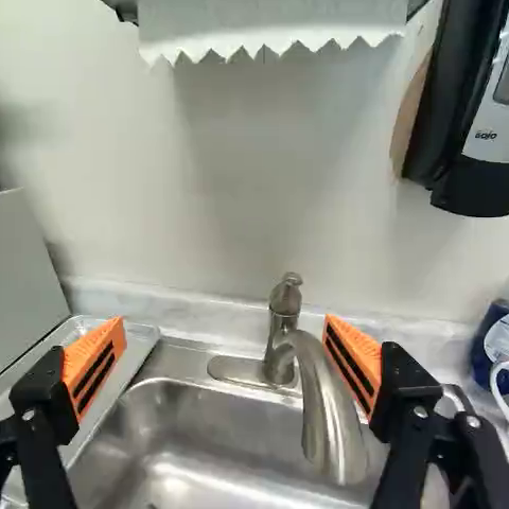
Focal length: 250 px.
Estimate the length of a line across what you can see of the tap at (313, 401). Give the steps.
Physical size ≈ 23.5 cm
Opposite edges: (270, 298), (348, 484)
Size in pixels = √((348 − 270)² + (484 − 298)²) = 202 px
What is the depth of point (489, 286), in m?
0.40
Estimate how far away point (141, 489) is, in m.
0.47
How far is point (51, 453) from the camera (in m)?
0.09
